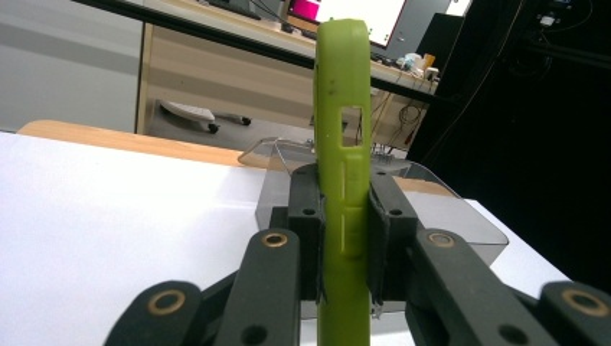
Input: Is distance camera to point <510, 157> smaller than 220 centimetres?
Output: yes
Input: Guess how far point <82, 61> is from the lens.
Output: approx. 121 centimetres
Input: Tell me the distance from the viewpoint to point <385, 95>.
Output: approx. 166 centimetres
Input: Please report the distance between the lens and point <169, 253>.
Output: approx. 29 centimetres
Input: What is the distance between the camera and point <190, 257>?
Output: approx. 30 centimetres
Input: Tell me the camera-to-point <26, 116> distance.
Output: approx. 127 centimetres
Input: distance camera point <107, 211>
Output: approx. 31 centimetres
